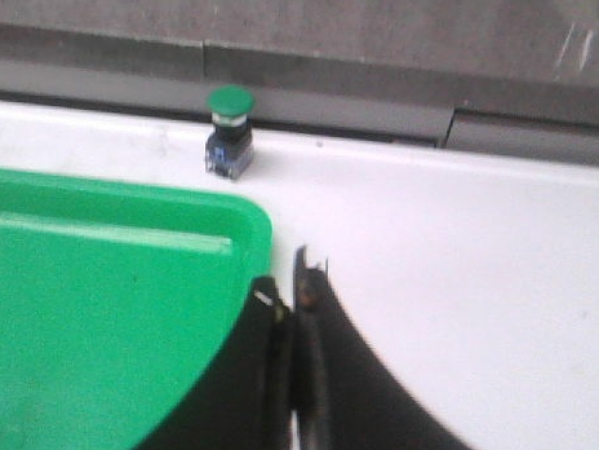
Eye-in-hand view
### my fingertips and the green cap at [229, 100]: how far apart? Reply in plain English.
Close to 405 millimetres.

